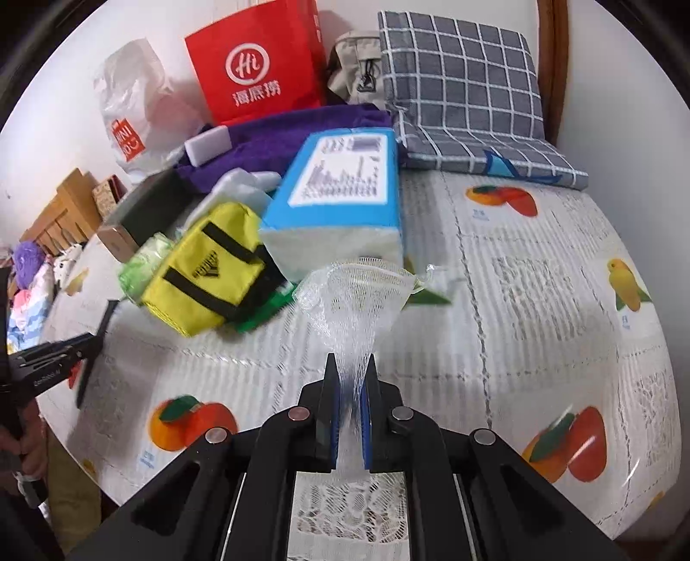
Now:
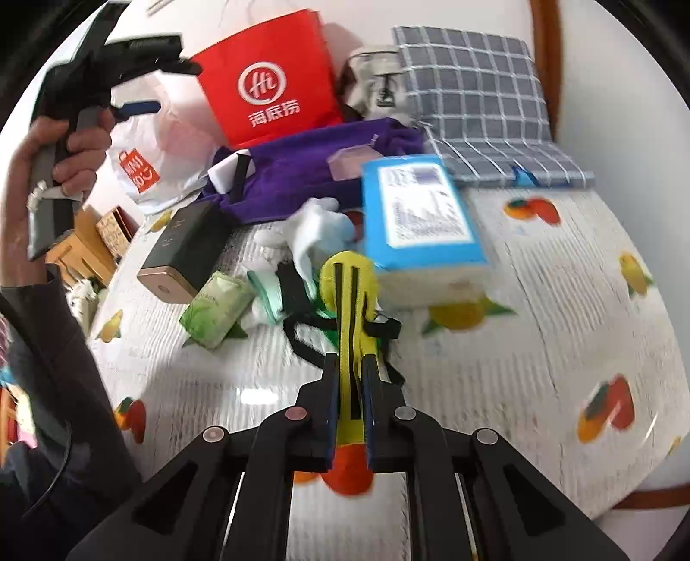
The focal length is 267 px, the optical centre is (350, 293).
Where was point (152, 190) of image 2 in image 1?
[138, 160]
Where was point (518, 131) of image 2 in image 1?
[507, 126]
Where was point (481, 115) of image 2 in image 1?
[465, 104]
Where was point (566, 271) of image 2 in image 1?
[533, 265]
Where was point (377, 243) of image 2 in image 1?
[279, 203]
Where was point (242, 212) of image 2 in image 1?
[199, 181]
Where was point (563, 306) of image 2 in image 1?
[521, 305]
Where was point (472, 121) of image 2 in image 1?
[454, 109]
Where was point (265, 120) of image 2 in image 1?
[248, 99]
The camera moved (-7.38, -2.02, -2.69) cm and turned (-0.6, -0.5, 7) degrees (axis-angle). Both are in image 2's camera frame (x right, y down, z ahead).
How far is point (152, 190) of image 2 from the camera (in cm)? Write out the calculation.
In image 1: (138, 160)
Lens distortion: too large to triangulate
Estimated depth ≈ 39.9 cm
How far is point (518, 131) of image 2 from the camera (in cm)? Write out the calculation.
In image 1: (507, 126)
Lens distortion: too large to triangulate
Estimated depth ≈ 32.6 cm
